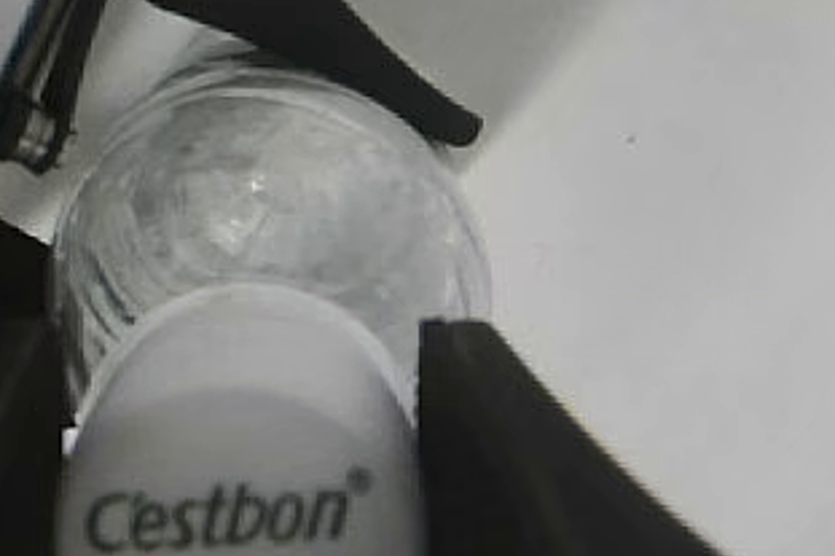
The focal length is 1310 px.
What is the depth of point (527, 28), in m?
0.273
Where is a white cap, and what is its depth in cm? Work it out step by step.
Location: (242, 525)
Endpoints: (63, 500), (420, 500)
Apparent size = 420 - 63 = 357 px
True size ≈ 2.9 cm
Distance = focal length × true size / apparent size = 1310 × 2.9 / 357 = 10.6 cm
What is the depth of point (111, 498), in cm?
10.4
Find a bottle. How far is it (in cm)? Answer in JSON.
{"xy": [194, 457], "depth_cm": 10.3}
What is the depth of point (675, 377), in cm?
28.5
